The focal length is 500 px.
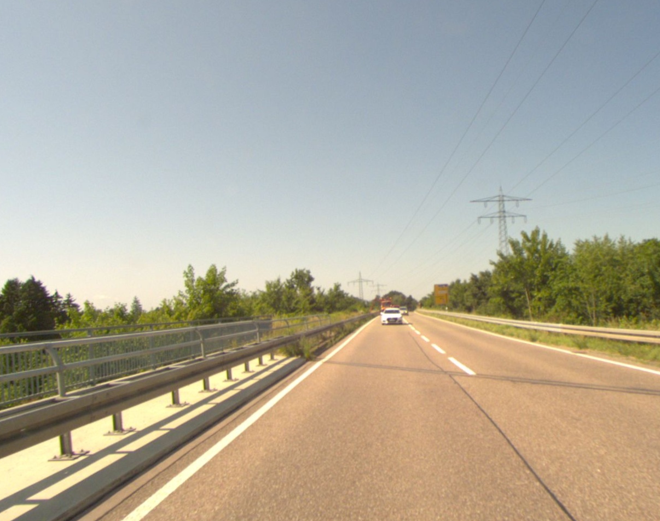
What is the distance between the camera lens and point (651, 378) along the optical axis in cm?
1027

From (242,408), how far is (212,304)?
68.0 feet

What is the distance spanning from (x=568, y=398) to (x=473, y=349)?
1155cm

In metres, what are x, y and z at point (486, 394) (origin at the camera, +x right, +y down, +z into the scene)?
(2.98, 2.55, 8.98)

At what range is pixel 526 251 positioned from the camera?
40242mm

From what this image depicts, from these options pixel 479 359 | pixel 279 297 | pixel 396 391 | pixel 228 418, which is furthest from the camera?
pixel 279 297

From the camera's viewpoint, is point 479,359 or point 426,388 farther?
point 479,359

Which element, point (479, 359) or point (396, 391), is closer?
point (396, 391)

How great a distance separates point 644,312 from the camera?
30.6m

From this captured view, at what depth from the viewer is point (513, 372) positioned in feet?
40.2

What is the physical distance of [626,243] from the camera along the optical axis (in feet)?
160

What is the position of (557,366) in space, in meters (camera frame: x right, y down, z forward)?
(6.35, 2.93, 13.05)

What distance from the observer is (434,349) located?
2028cm

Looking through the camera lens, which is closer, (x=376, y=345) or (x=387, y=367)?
(x=387, y=367)

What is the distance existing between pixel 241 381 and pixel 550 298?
110 feet

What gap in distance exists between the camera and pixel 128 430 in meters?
7.04

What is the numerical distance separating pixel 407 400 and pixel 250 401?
2.80 meters

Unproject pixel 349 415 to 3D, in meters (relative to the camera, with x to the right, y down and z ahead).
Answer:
(0.32, 2.36, 7.42)

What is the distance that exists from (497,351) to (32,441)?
1643cm

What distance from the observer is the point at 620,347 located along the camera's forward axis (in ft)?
45.4

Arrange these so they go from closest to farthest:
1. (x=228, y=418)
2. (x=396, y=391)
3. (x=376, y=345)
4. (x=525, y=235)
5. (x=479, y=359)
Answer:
1. (x=228, y=418)
2. (x=396, y=391)
3. (x=479, y=359)
4. (x=376, y=345)
5. (x=525, y=235)

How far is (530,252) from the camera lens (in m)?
40.2

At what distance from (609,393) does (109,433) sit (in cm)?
840
